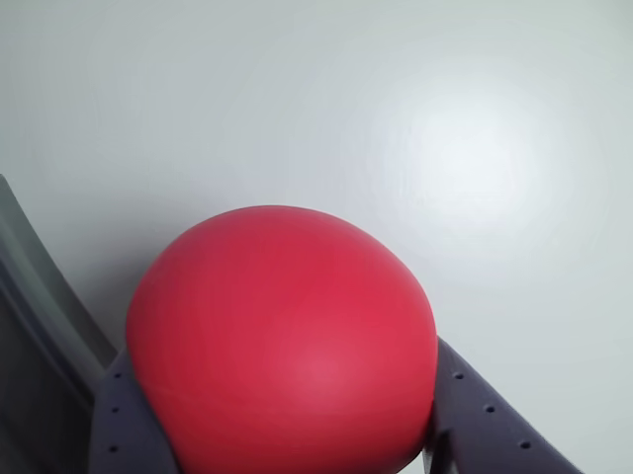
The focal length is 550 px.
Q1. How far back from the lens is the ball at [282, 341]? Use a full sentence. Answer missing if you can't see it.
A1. From where the picture was taken, the ball at [282, 341] is about 0.081 m away.

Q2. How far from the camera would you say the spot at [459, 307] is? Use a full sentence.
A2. From where the picture was taken, the spot at [459, 307] is about 0.218 m away.

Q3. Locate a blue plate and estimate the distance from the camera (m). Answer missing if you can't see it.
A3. missing

